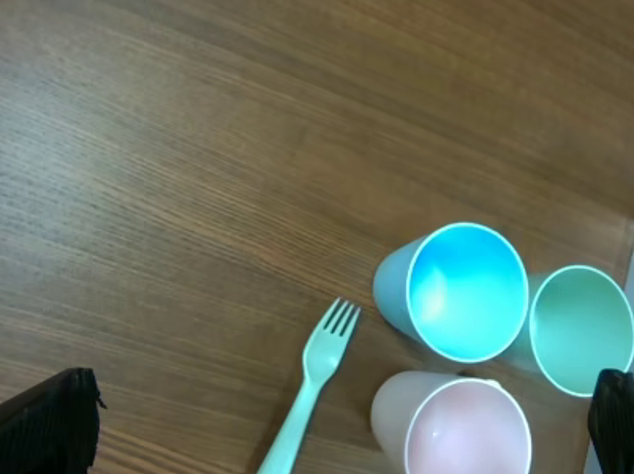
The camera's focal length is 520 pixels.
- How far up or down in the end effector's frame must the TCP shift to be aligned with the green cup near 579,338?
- The up/down offset of the green cup near 579,338 from the tool axis, in the gripper's frame, is 149 mm down.
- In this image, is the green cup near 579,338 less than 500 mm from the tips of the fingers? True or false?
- True.
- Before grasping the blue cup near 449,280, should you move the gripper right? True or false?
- True.
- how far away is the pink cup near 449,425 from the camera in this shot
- By my estimate, the pink cup near 449,425 is 293 mm from the camera.
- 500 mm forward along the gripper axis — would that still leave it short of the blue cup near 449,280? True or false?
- False.
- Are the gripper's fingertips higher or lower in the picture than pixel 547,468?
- The gripper's fingertips are higher in the picture.
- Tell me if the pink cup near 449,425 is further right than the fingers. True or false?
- True.
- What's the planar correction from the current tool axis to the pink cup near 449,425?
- To center the pink cup near 449,425 on the tool axis, the gripper moves 59 mm right and 166 mm down.
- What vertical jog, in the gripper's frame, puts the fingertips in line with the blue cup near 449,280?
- The up/down move of the end effector in its own frame that lines it up with the blue cup near 449,280 is 126 mm down.
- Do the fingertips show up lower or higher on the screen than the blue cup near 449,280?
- In the 2D image, the fingertips appear lower than the blue cup near 449,280.
